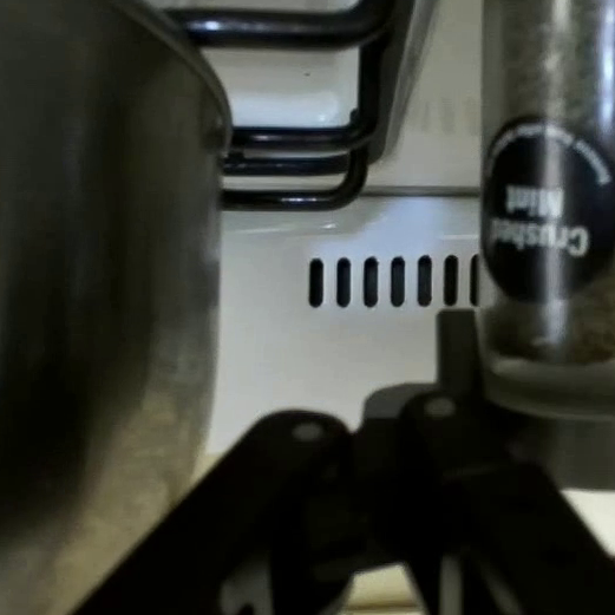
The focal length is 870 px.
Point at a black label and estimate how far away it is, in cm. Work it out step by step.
Location: (551, 189)
Endpoints: (549, 300), (554, 125)
Span in pixels = √((554 − 549)² + (300 − 125)²) = 175 px
True span ≈ 2.7 cm
Distance = focal length × true span ÷ span in pixels = 870 × 2.7 ÷ 175 = 13.4 cm
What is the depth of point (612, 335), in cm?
13.1
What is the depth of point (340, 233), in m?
0.342
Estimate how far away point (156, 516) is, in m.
0.140
